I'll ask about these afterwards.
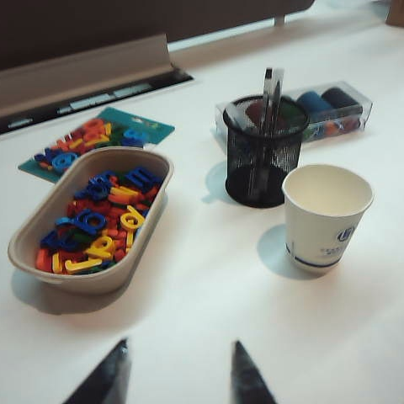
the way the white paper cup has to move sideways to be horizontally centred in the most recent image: left.
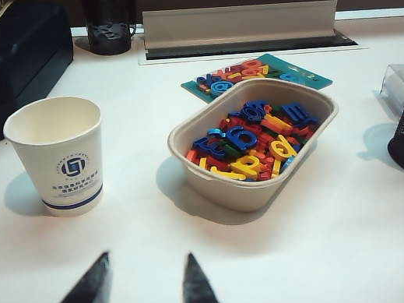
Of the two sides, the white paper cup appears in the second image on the left.
